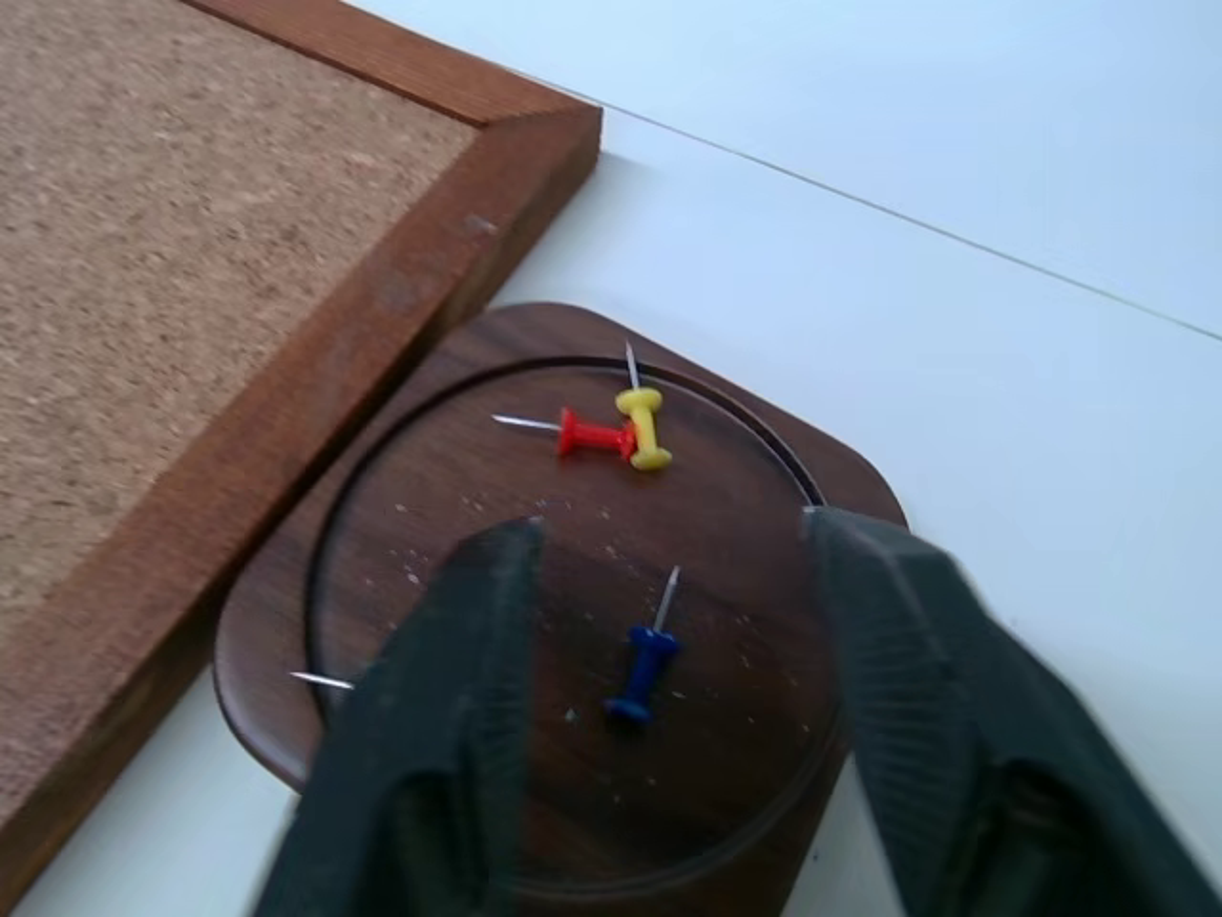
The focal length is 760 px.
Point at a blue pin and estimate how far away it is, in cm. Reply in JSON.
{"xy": [655, 644], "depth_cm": 11.0}
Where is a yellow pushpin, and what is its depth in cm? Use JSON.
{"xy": [638, 402], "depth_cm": 12.8}
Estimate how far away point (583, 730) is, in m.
0.11
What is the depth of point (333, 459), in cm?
12.1
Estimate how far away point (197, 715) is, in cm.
11.1
